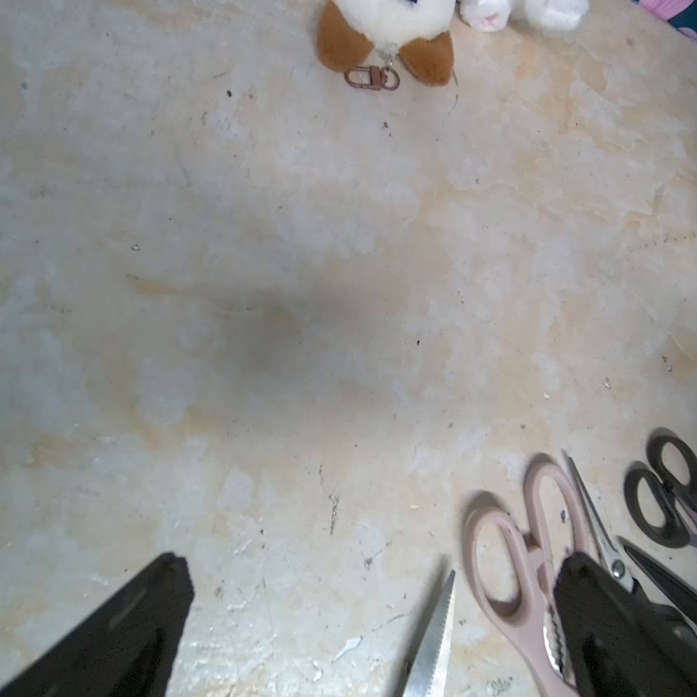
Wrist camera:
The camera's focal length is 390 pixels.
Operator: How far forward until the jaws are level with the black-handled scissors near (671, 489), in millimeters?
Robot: 112 mm
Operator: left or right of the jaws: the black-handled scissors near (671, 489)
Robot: Right
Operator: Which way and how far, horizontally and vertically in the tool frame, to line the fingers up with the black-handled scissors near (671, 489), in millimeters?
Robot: Right: 174 mm, then down: 91 mm
